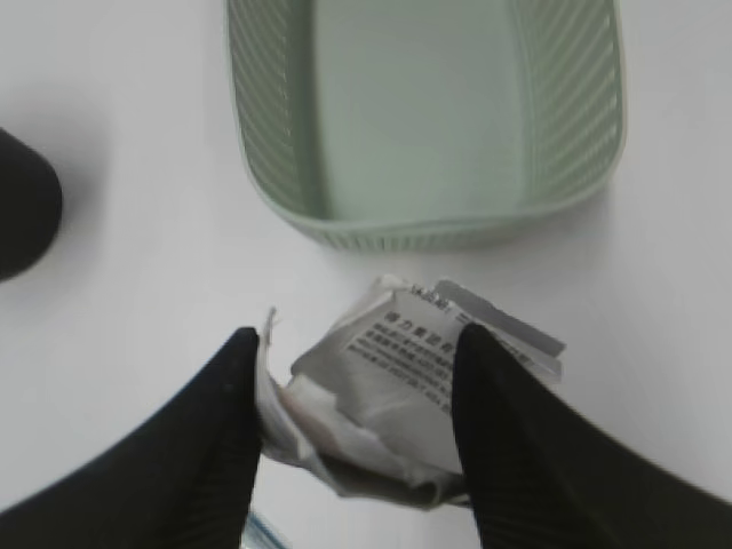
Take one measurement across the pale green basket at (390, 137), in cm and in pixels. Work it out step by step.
Physical span ≈ 14.9 cm
Opposite edges: (239, 125), (626, 125)
Span in the image = 626 - 239 = 387 px
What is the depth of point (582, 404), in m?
0.273
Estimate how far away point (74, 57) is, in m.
0.314
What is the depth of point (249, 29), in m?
0.262
